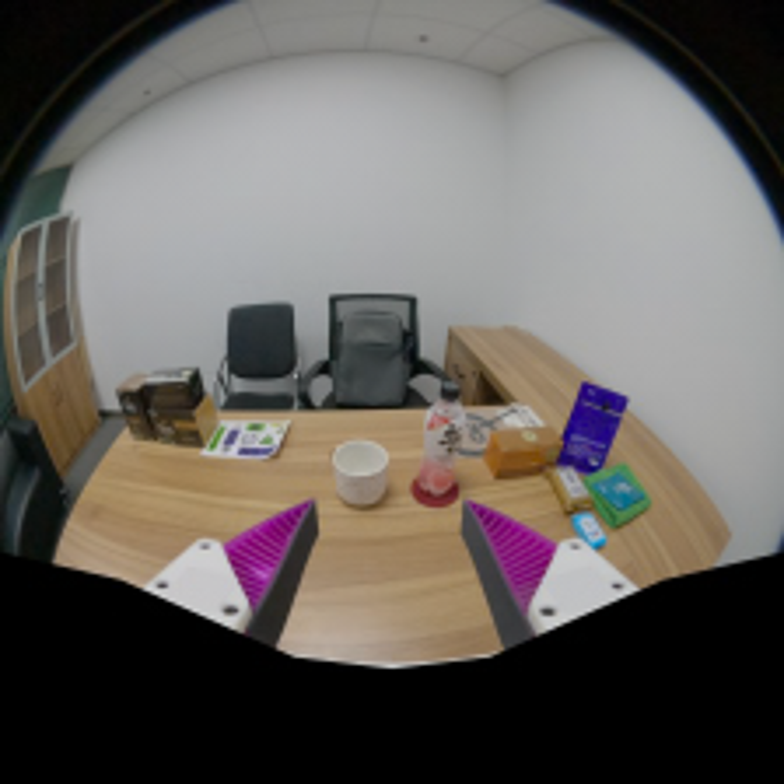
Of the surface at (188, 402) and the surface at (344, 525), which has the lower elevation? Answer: The surface at (344, 525).
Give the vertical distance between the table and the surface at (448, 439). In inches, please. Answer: 5.5 in.
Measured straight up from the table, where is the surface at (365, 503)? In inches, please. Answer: 0.6 in.
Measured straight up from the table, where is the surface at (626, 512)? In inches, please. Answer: 1.0 in.
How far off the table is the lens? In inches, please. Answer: 16.4 in.
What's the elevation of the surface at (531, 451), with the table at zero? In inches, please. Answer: 2.7 in.
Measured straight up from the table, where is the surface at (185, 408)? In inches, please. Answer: 4.2 in.
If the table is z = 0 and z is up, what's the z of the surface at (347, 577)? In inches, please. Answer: 0.0 in.
